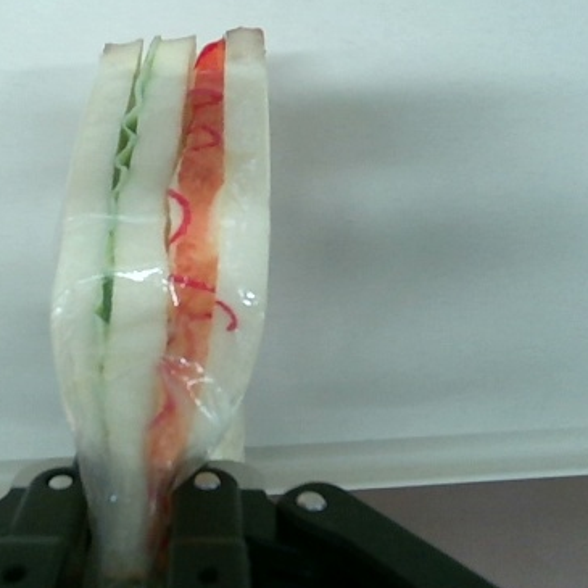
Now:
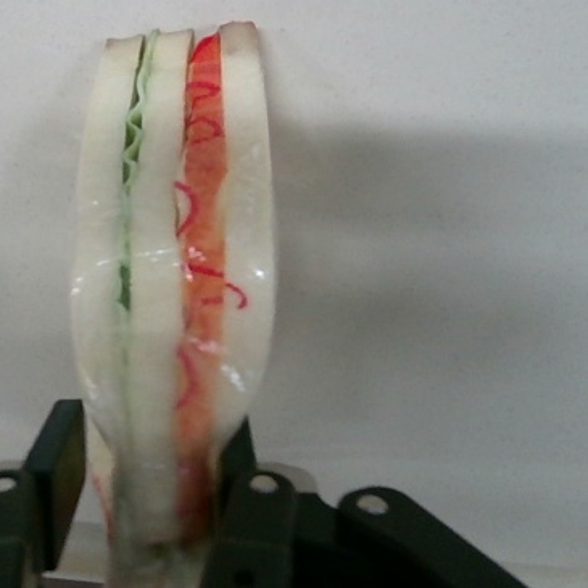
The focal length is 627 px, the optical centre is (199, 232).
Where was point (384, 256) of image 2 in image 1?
[414, 180]
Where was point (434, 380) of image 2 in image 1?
[468, 281]
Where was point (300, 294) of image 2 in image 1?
[347, 222]
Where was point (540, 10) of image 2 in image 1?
out of view
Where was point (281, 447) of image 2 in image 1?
[345, 358]
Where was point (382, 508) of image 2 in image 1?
on the gripper
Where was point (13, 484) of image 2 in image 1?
on the gripper
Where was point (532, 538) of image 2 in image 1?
[566, 405]
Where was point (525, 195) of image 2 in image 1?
[526, 111]
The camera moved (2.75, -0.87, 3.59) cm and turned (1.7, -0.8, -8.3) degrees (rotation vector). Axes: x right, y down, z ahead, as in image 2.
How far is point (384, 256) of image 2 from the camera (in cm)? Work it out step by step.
In image 1: (414, 180)
Lens distortion: small
With the camera's turn undone = (414, 180) rotated by (-1.7, 0.8, 8.3) degrees = (427, 231)
Shift in x = 427 - 384 = 43 px
Pixels from centre = 427 - 199 = 228 px
Depth = (focal length × move right - pixels from centre × move ahead) / shift = (627 × 2.75 - 228 × 3.59) / 43 = (1724.25 - 818.52) / 43 = 905.73 / 43 = 21.1 cm
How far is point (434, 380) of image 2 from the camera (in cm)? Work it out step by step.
In image 1: (468, 281)
Lens distortion: small
With the camera's turn undone = (468, 281) rotated by (-1.7, 0.8, 8.3) degrees = (468, 339)
Shift in y = 339 - 380 = -41 px
Pixels from centre = 339 - 232 = 107 px
Depth = (focal length × move down - pixels from centre × move ahead) / shift = (627 × (-0.87) - 107 × 3.59) / (-41) = (-545.49 - 384.13) / (-41) = -929.62 / (-41) = 22.7 cm
